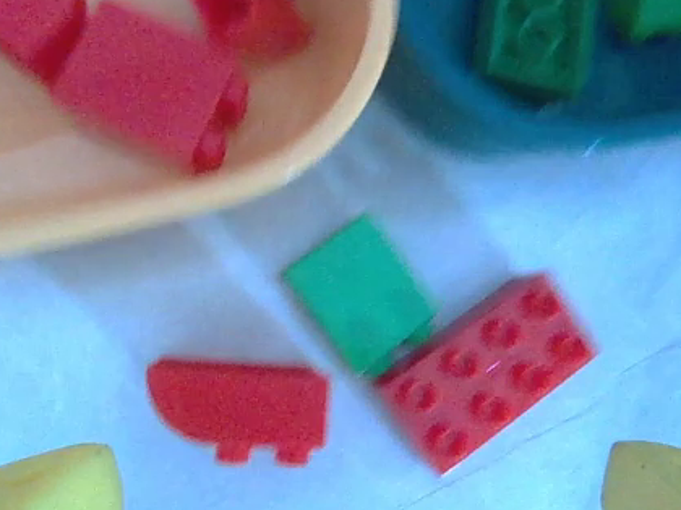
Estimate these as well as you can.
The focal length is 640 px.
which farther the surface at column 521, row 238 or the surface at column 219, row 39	The surface at column 521, row 238.
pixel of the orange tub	column 378, row 0
